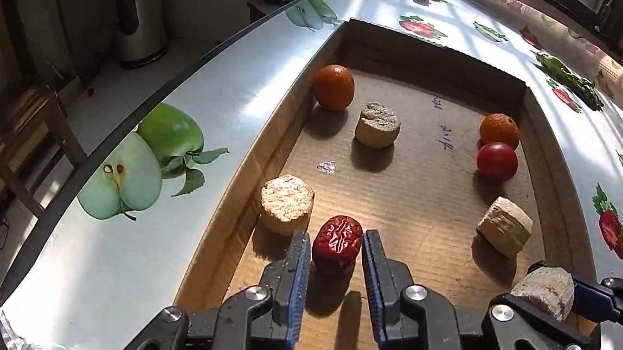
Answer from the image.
From the camera's view, which side of the wrinkled red date should I push, left or right, to slide it toward the red round fruit at (497,161)?

left

If the wrinkled red date got shoved toward the red round fruit at (497,161), would it move to the right from the camera's view?

yes

If the shallow cardboard tray at (435,48) were shoved to the right across the picture, would it head toward the edge or the middle?

the edge

